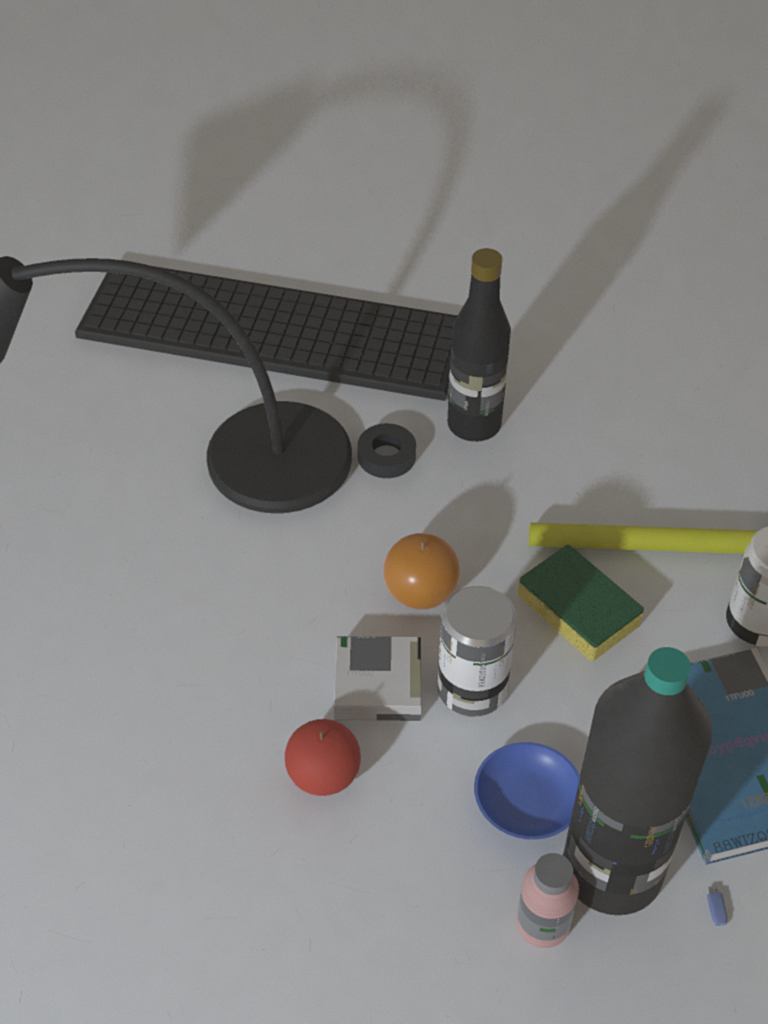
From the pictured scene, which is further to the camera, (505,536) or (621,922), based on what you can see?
(505,536)

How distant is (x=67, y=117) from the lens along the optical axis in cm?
194.9

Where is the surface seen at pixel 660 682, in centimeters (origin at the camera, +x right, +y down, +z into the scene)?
(19.2, 11.8, 100.7)

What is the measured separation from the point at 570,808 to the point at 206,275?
2.615 ft

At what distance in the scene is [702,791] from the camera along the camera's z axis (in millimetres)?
1278

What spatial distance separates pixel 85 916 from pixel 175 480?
48.9cm

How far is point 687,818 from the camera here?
127.5 centimetres

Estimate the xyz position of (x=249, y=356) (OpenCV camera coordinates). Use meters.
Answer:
(-0.132, -0.153, 1.426)

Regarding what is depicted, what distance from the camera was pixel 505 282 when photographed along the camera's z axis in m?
1.740

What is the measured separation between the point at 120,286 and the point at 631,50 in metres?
0.845

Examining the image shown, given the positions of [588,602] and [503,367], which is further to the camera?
[503,367]

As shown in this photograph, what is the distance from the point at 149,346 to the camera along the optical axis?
1.652 meters

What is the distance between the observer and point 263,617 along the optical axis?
1.420 meters

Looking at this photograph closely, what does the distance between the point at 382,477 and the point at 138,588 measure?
284 millimetres

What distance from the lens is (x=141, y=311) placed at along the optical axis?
168.2 centimetres

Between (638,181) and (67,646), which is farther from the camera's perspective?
(638,181)

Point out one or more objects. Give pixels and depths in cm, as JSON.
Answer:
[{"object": "keyboard", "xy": [279, 331], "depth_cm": 165.8}, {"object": "sponge", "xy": [580, 602], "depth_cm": 139.7}]

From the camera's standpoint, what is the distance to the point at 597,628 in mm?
1378
